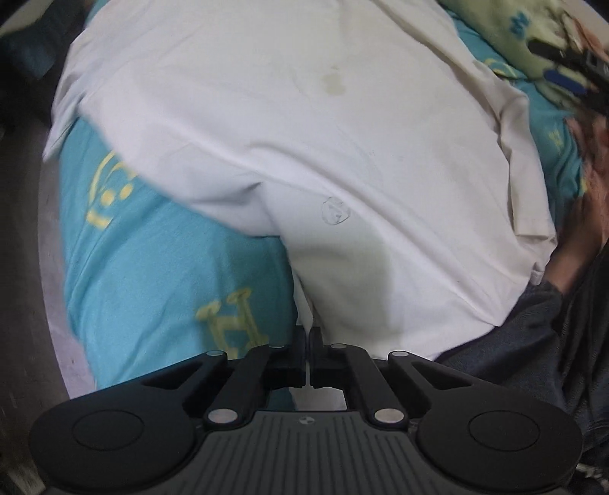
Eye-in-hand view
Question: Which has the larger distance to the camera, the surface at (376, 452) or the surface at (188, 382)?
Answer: the surface at (188, 382)

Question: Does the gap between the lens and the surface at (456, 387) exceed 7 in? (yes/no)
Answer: no

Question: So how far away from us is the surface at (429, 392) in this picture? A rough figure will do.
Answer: ~3 in

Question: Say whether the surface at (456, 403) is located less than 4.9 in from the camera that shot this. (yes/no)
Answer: yes

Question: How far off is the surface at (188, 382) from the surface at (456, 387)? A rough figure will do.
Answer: ~3 in

